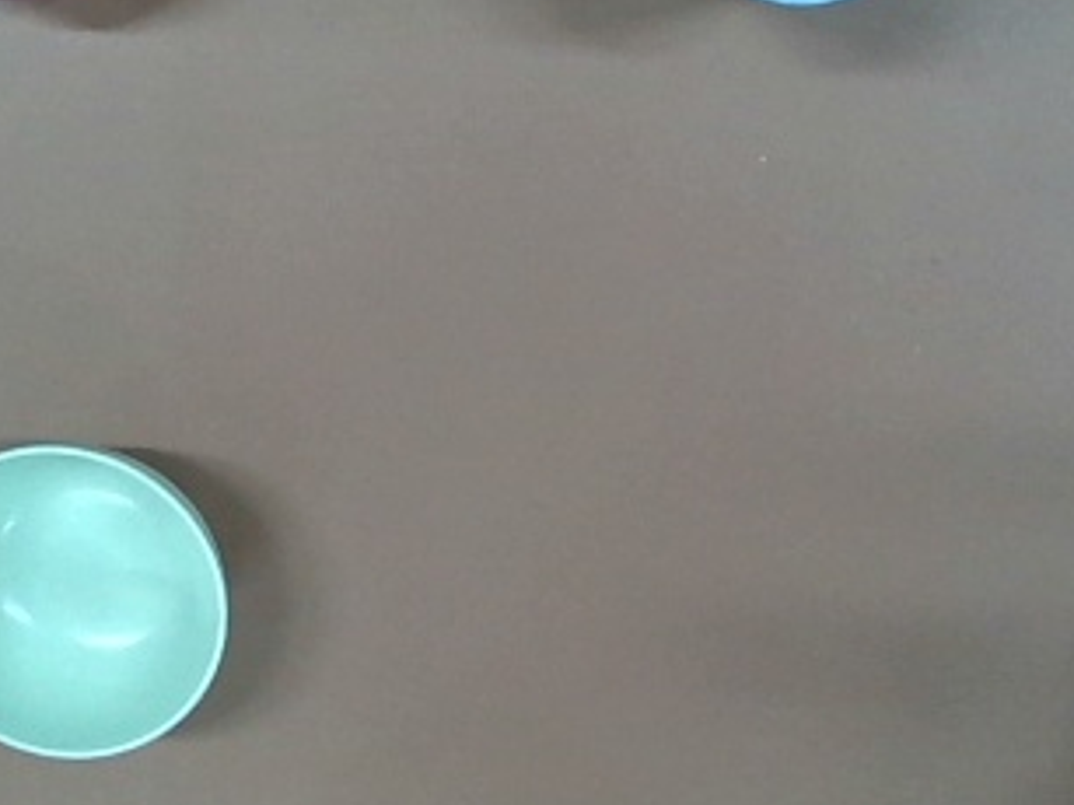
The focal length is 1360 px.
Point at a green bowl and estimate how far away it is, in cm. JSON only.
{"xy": [57, 568], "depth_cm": 59.8}
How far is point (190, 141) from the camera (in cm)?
55.8
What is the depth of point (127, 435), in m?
0.587
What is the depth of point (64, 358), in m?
0.580
